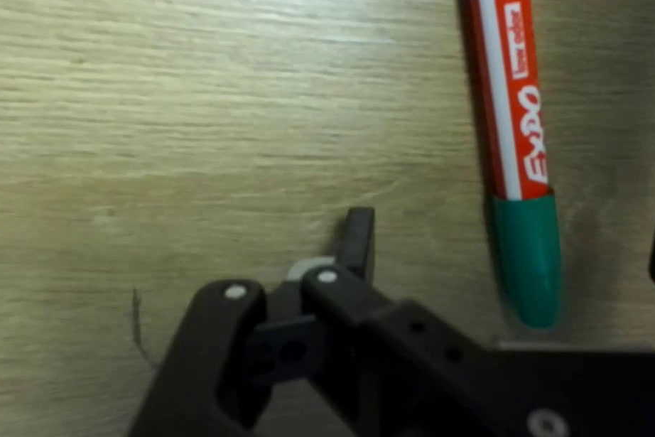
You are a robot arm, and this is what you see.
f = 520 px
Q1. Let's figure out how wide the green cap @ (526, 224) is.
A1. approx. 21 millimetres

Q2. Give me the depth of the green cap @ (526, 224).
A2. approx. 173 millimetres

